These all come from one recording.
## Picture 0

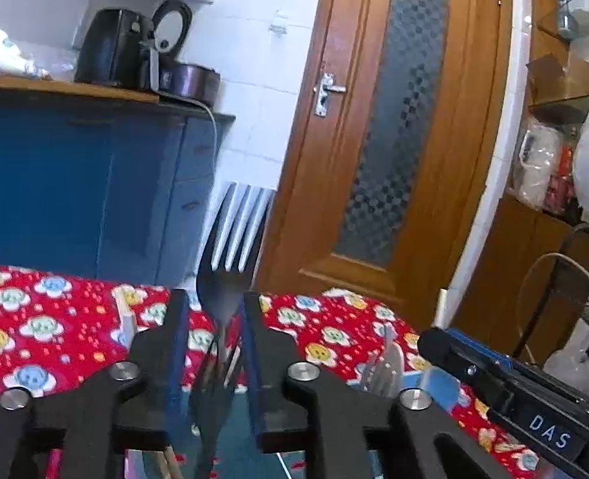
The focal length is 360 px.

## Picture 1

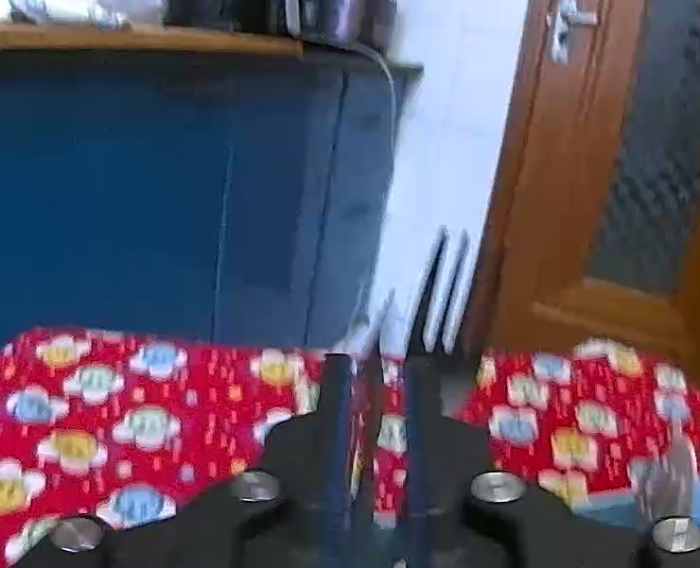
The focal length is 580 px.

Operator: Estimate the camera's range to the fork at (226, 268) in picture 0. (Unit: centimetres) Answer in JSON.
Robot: {"estimate_cm": 14.4}
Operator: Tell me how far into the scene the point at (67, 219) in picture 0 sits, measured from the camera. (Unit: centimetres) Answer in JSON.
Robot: {"estimate_cm": 70.8}
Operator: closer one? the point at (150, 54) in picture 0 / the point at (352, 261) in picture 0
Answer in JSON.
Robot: {"estimate": "point at (150, 54) in picture 0"}
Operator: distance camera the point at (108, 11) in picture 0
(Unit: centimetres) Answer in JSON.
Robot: {"estimate_cm": 88.4}
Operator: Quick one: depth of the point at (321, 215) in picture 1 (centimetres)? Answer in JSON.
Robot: {"estimate_cm": 128.8}
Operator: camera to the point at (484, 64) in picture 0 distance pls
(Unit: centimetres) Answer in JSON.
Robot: {"estimate_cm": 126.6}
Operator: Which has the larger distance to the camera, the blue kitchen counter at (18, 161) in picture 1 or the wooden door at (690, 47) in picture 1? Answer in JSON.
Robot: {"estimate": "wooden door"}
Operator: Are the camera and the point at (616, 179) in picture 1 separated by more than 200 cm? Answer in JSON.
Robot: {"estimate": false}
